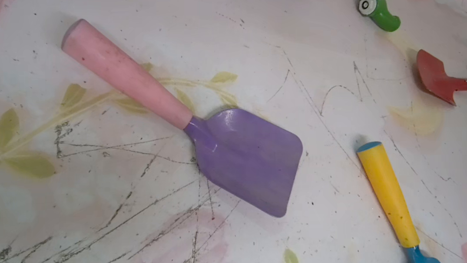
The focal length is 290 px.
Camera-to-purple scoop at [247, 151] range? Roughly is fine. Somewhere near 25 cm.
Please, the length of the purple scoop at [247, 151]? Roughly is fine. Estimated 10 cm.
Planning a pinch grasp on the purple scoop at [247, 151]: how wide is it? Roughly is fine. Roughly 7 cm.
